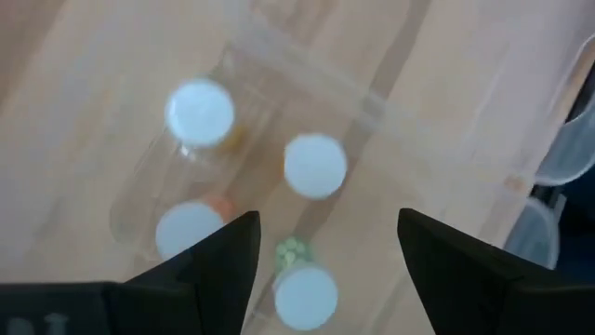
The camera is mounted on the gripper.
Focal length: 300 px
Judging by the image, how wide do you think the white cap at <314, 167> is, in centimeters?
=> 2.6 centimeters
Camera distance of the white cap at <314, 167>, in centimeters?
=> 12.6 centimeters
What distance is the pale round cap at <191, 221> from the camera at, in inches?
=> 4.7 inches
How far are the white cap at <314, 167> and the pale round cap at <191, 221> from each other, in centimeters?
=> 5.4 centimeters
